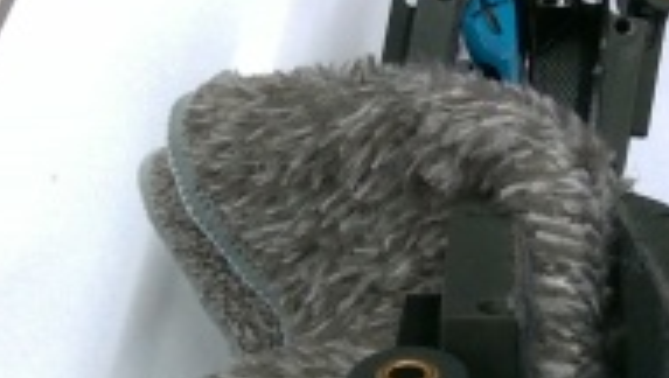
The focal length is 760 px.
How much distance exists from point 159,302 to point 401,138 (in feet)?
0.495

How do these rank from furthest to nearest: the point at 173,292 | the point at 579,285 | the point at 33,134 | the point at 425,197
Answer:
the point at 33,134, the point at 173,292, the point at 425,197, the point at 579,285

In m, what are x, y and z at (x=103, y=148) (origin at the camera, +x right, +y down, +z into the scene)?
(-0.077, -0.014, 0.285)

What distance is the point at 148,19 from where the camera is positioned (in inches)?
12.29

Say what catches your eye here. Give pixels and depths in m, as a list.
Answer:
- sock [348,187]: 0.128 m

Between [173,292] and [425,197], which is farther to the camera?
[173,292]

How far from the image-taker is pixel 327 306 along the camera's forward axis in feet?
0.416

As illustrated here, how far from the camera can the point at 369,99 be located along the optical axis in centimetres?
13.5

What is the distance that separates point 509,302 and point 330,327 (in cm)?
5.3

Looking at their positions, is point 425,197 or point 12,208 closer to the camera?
point 425,197

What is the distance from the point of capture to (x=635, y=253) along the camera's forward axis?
0.087 m

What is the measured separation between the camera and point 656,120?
10.66 inches

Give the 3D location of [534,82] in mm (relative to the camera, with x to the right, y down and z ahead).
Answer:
(40, -22, 149)

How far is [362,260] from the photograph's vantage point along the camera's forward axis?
0.402ft

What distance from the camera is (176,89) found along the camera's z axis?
295 mm

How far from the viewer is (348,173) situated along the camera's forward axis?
0.424 feet

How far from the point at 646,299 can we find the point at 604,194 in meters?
0.026

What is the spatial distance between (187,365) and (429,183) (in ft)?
0.491
